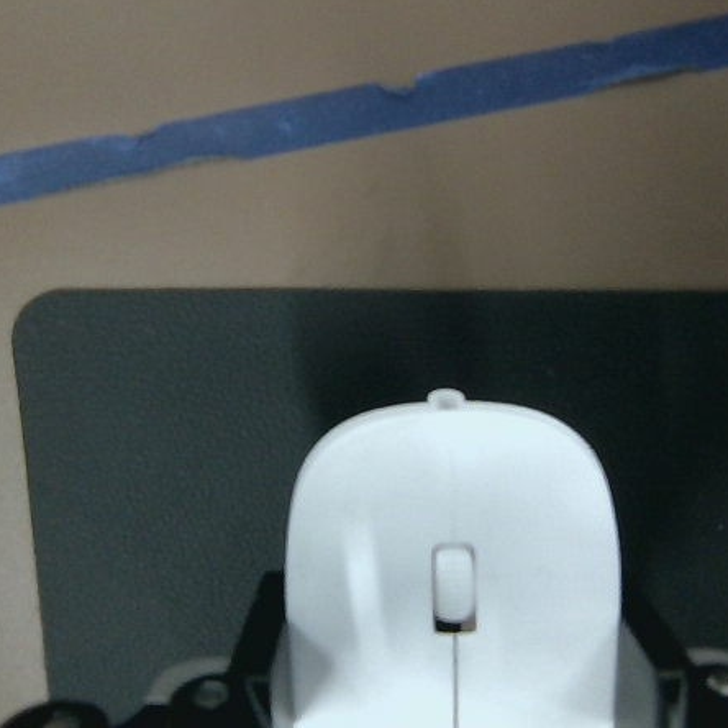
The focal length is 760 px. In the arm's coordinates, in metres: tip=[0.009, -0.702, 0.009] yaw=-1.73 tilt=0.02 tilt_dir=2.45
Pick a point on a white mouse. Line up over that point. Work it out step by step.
White mouse: at (455, 555)
Spot straight below the gripper: (443, 608)
Gap right in the image ≈ 0.000 m
Gap up in the image ≈ 0.024 m
Image right, in the arm's axes = (cos(yaw), sin(yaw)) = (cos(-1.73), sin(-1.73)) = (-0.159, -0.987)
Image up, in the arm's axes = (-sin(yaw), cos(yaw)) = (0.987, -0.159)
Move = gap right × image right + gap up × image up = 0.000 × (-0.159, -0.987) + 0.024 × (0.987, -0.159) = (0.024, -0.004) m
Target = tip + move = (0.009, -0.702) + (0.024, -0.004) = (0.033, -0.706) m
Distance to move = √(0.024² + (-0.004)²) = 0.024 m
Lined up before moving (within 0.02 m)? 0.024 ≥ 0.02, so no
